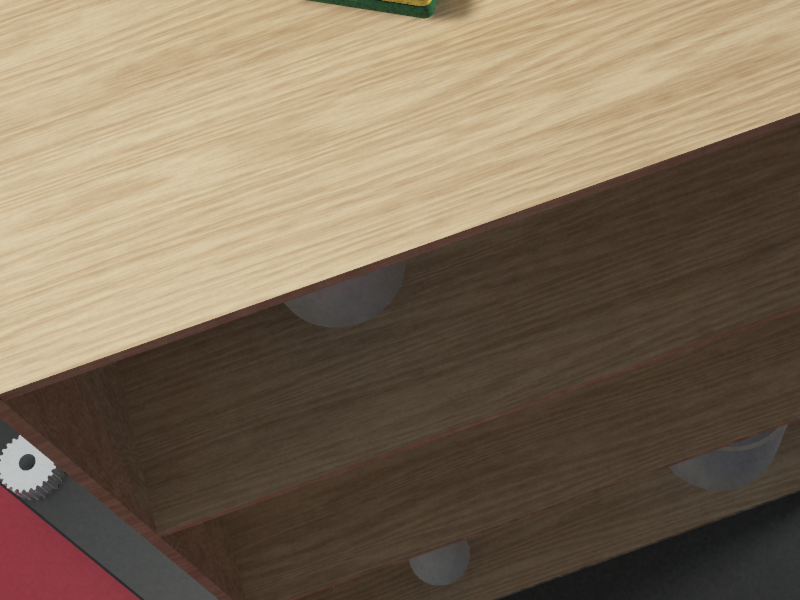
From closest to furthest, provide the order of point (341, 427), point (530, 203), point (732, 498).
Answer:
point (530, 203), point (341, 427), point (732, 498)

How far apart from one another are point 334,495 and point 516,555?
0.201m

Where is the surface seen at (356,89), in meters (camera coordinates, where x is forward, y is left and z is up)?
(0.454, 0.015, 0.075)

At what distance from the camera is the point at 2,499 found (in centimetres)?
190.9

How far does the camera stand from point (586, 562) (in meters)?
0.896

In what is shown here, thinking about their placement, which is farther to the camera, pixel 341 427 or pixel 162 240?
pixel 341 427

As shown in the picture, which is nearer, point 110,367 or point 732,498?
point 110,367

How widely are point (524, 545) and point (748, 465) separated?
0.166 meters

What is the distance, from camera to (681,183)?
2.028 ft

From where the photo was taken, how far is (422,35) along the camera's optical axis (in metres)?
0.460

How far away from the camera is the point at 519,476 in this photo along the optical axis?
0.748 m

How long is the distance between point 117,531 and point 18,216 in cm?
55.2

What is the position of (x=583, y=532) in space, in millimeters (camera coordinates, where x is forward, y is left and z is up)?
(905, -130, -164)

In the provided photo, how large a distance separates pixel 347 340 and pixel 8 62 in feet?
0.676

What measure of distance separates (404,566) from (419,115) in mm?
531

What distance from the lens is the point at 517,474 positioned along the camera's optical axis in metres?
0.749

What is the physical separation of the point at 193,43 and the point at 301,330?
0.179 meters

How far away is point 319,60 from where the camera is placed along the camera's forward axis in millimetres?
461

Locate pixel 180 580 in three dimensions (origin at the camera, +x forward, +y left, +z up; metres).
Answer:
(0.935, 0.160, -0.205)

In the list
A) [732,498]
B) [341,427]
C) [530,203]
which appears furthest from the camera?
[732,498]

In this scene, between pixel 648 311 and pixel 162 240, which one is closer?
pixel 162 240

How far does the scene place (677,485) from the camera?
0.911m

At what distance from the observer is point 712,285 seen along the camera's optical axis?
1.947ft
